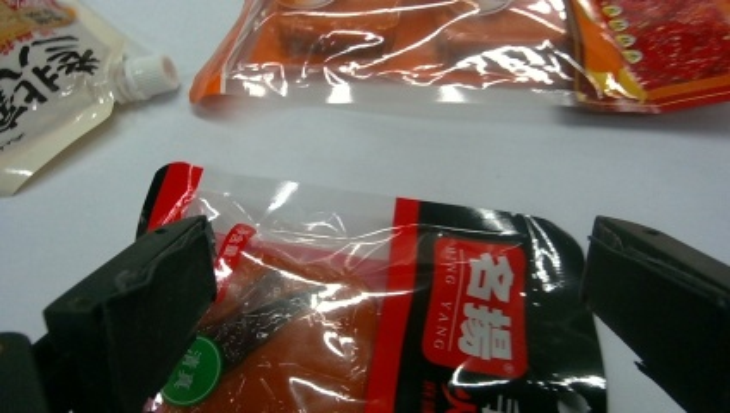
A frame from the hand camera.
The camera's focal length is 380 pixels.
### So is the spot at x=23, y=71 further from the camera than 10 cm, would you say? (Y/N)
Y.

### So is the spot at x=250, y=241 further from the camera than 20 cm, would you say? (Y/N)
N.

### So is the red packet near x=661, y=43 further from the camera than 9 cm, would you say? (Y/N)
Y.

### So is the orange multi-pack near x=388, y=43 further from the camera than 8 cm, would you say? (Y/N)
Y.

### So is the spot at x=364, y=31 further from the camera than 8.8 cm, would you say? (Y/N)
Y.

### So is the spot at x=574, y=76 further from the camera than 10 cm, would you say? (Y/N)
Y.

